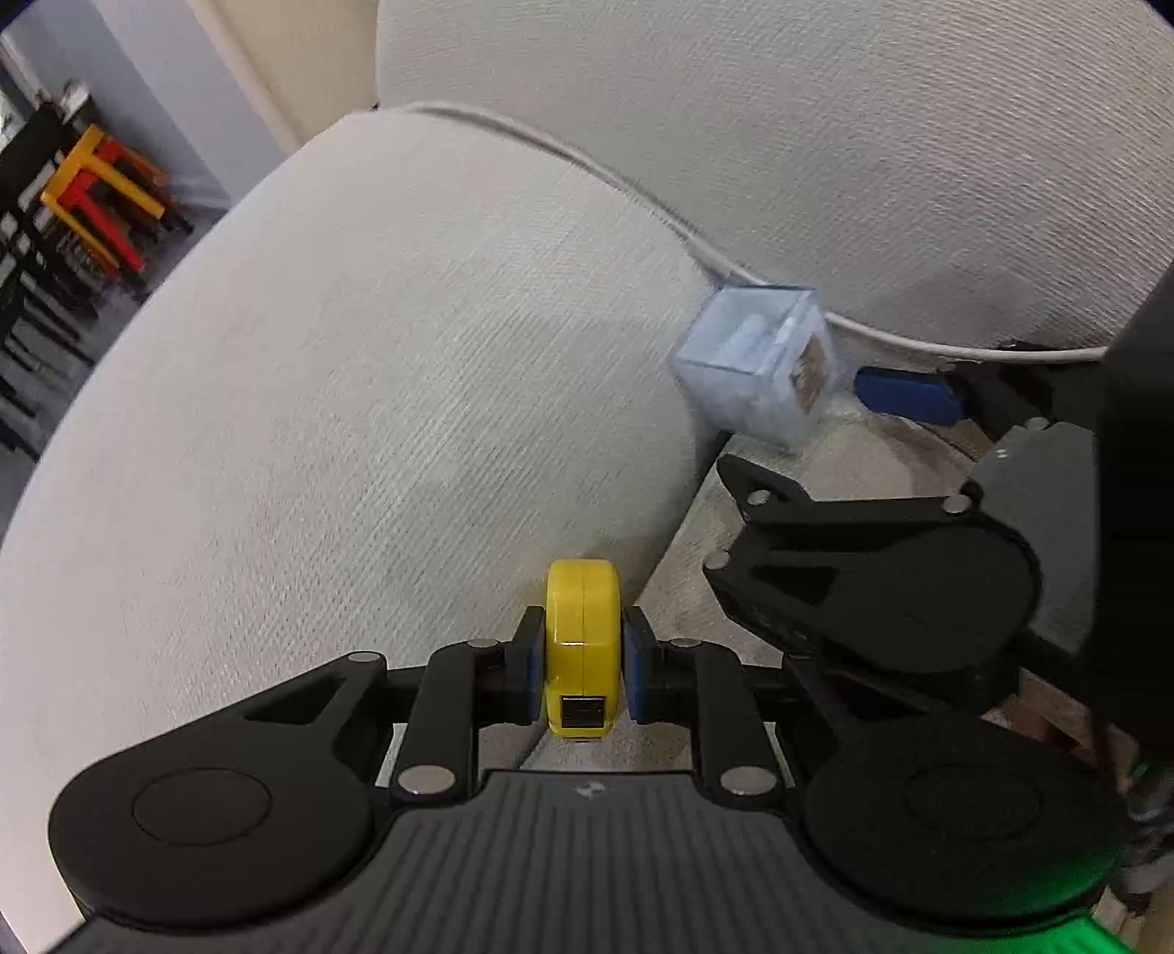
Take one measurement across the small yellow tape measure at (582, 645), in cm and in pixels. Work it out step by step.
Actual span ≈ 4.5 cm
Endpoints: (582, 559), (582, 740)
Apparent span = 740 - 559 = 181 px
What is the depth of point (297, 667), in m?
0.142
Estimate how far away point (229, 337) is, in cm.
16.2
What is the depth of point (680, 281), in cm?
19.1
